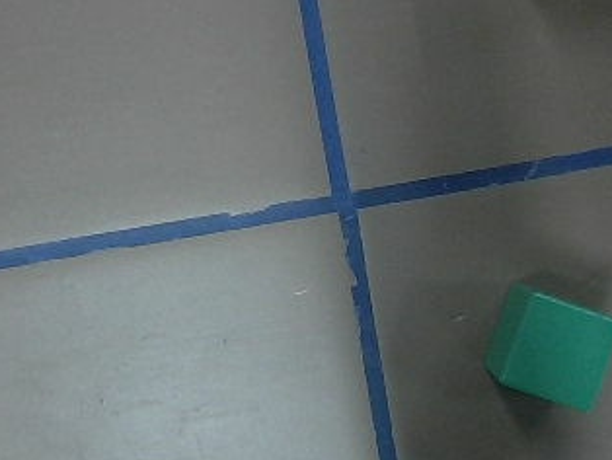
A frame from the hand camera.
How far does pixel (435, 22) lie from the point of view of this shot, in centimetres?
roughly 48.5 cm

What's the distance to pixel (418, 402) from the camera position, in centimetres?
roughly 49.5 cm

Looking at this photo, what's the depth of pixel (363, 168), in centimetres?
roughly 48.9 cm

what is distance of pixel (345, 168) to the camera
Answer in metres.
roughly 0.489 m

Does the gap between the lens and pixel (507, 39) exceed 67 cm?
no

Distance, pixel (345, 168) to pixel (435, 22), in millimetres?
roughly 90 mm

